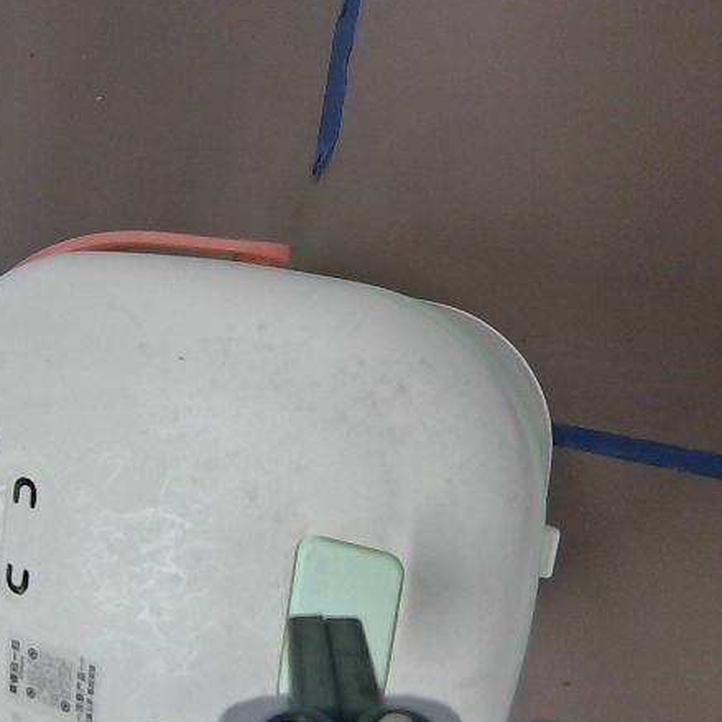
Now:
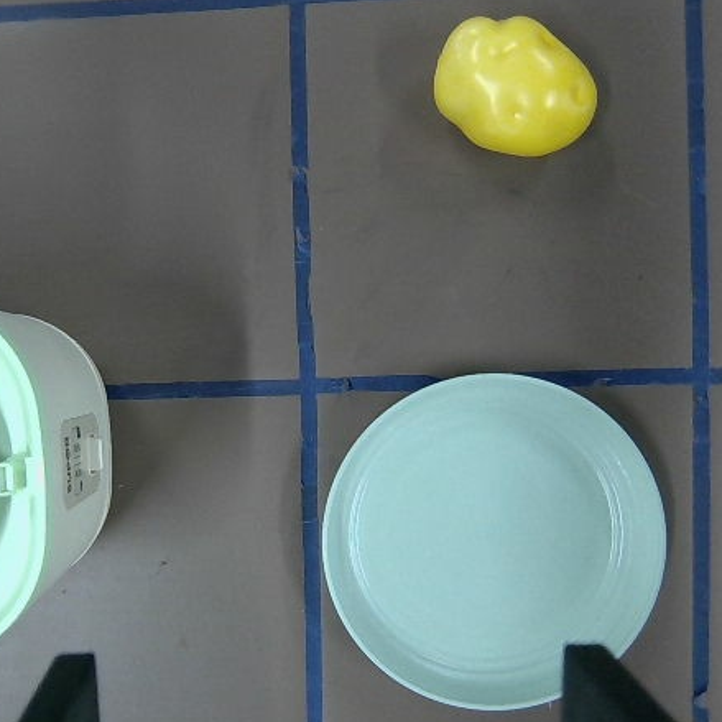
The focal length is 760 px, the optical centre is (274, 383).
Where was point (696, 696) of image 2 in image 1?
out of view
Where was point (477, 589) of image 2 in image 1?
out of view
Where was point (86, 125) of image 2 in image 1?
[596, 34]
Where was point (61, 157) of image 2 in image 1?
[546, 79]
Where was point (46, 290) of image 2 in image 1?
[481, 271]
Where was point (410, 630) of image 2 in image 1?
out of view
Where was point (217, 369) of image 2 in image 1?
out of view
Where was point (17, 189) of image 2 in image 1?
[469, 122]
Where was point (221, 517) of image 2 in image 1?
[672, 650]
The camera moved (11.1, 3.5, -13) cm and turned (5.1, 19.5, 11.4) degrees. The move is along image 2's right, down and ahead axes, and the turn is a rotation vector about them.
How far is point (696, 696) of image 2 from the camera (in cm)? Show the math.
In image 1: out of view, so can't triangulate
Depth by eye ≈ 47.3 cm
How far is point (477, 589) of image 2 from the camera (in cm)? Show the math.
In image 1: out of view, so can't triangulate
Depth by eye ≈ 47.1 cm
